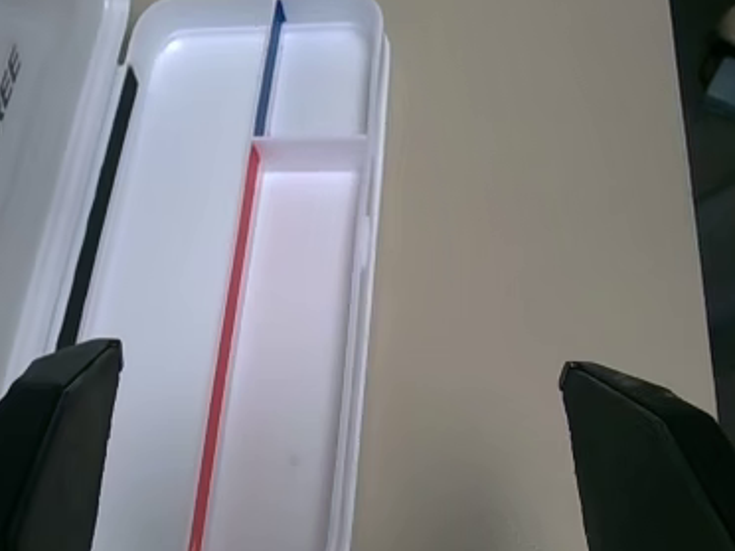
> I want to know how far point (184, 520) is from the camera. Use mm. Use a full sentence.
Point (184, 520) has a depth from the camera of 197 mm.
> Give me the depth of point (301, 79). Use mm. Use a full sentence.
The camera depth at point (301, 79) is 266 mm.
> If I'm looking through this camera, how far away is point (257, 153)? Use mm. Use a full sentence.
From where the picture was taken, point (257, 153) is about 249 mm away.
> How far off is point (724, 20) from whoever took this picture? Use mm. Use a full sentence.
The range from the camera to point (724, 20) is 1212 mm.
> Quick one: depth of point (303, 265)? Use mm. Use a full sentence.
The camera sees point (303, 265) at a depth of 231 mm.
